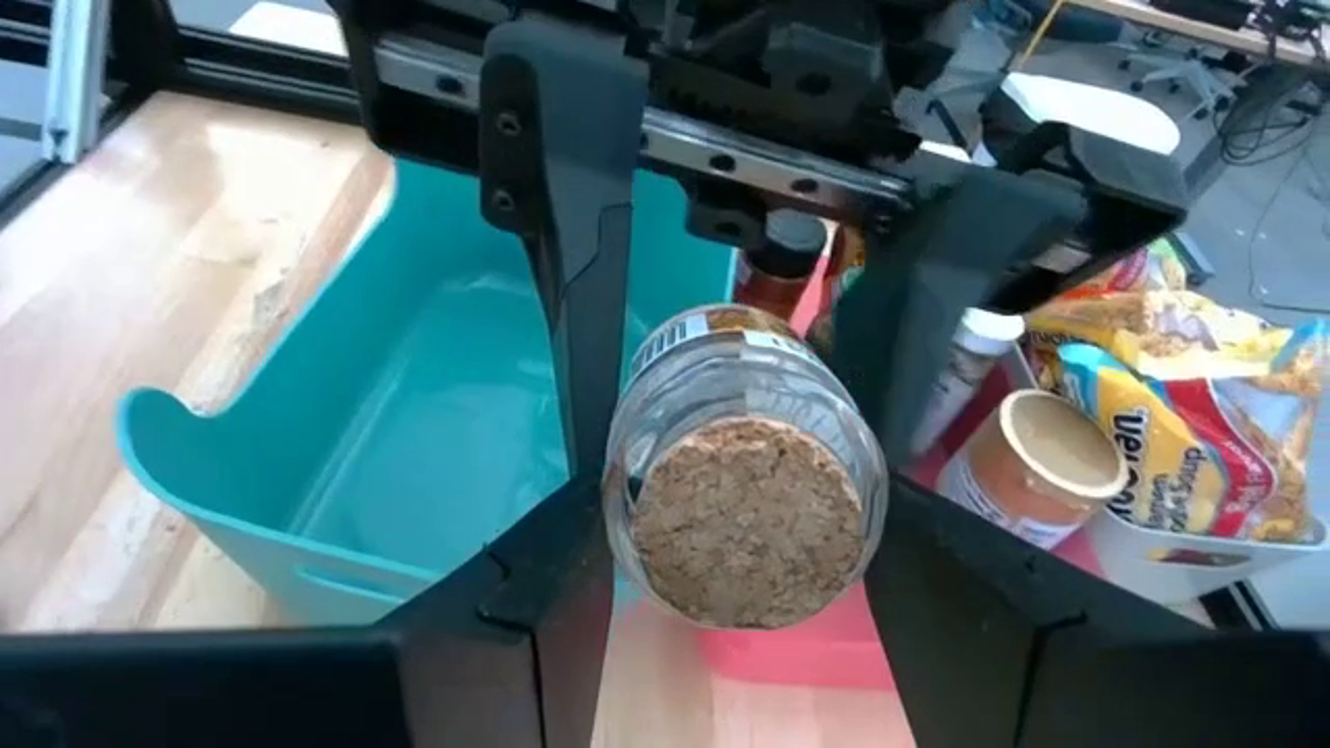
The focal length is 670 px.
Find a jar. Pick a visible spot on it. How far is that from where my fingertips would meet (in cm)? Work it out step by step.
Where the fingertips would meet: at (734, 490), depth ≈ 10.9 cm
Jar: at (745, 468), depth ≈ 8.2 cm
Ahead = object depth - fingertip depth = 8.2 - 10.9 = -2.7 cm
Right of the fingertips ≈ -0.1 cm
Down from the fingertips ≈ -0.7 cm
Distance = √(ahead² + right² + down²) = √((-2.7)² + (-0.1)² + (-0.7)²) = 2.8 cm
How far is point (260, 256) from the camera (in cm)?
42.1
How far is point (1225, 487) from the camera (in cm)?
29.5
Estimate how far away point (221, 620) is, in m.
0.28
